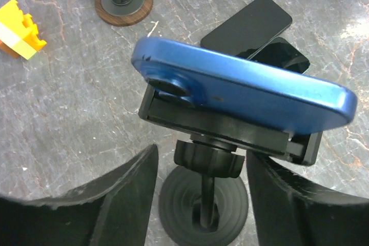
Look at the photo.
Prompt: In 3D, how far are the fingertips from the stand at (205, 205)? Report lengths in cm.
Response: 4.3 centimeters

